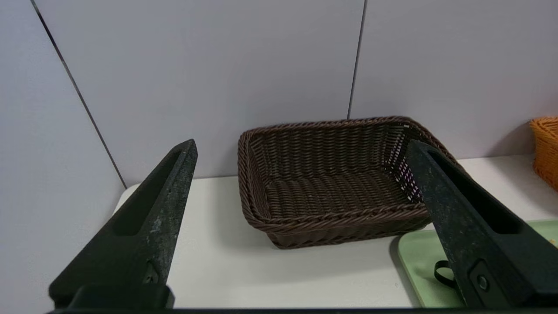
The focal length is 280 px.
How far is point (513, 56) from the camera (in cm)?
42.4
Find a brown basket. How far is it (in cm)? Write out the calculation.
Location: (330, 193)
Opposite edges: (342, 120), (354, 240)
Size in pixels = sqrt((354 - 342)**2 + (240 - 120)**2) = 121 px
Actual size ~ 18.9 cm
Depth = focal length * actual size / size in pixels = 280 * 18.9 / 121 = 43.7 cm
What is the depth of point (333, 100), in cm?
44.7
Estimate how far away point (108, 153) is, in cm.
47.5
